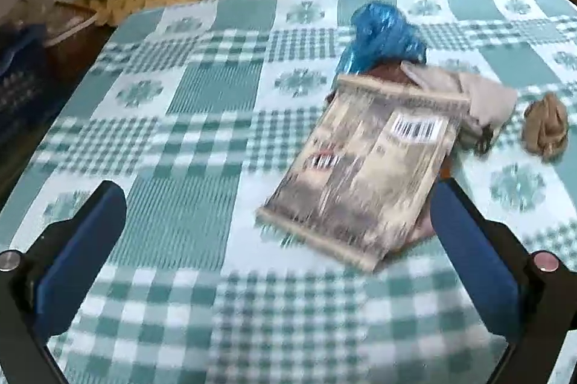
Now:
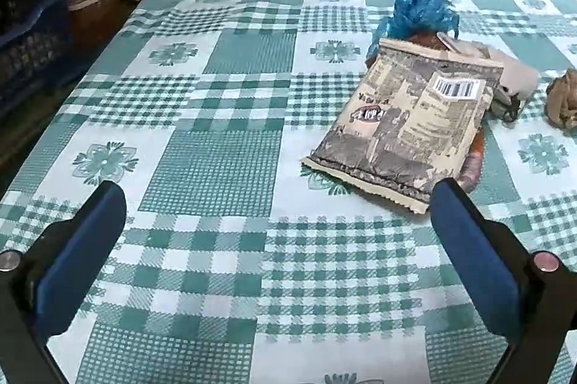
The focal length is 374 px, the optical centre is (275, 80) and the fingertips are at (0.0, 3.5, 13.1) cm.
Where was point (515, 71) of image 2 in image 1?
[489, 95]
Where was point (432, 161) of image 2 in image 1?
[384, 213]
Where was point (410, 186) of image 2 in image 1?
[360, 240]
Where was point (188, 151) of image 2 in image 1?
[148, 200]
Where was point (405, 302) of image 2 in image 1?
[351, 358]
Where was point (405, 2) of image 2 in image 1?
[365, 33]
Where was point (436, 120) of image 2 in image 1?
[391, 167]
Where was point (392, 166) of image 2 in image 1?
[342, 219]
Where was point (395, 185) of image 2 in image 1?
[346, 238]
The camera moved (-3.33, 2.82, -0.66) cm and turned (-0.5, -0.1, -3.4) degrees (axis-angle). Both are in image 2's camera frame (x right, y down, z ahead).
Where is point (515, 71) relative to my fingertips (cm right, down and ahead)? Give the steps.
In image 1: (489, 95)
Lens distortion: too large to triangulate
Depth by eye ≈ 27.0 cm
Right of the camera ≈ 20.3 cm
Down from the camera ≈ -0.7 cm
Offset = (right, down, depth) - fingertips = (20.3, -0.7, 27.0) - (0.0, 3.5, 13.1) = (20.3, -4.2, 13.9) cm
Between the fingers? no
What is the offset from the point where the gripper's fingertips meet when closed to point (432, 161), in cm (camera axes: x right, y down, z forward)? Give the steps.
In image 1: (384, 213)
Lens distortion: too large to triangulate
Depth by eye ≈ 19.3 cm
Right of the camera ≈ 8.8 cm
Down from the camera ≈ 4.6 cm
Offset = (right, down, depth) - fingertips = (8.8, 4.6, 19.3) - (0.0, 3.5, 13.1) = (8.8, 1.1, 6.2) cm
Between the fingers? no
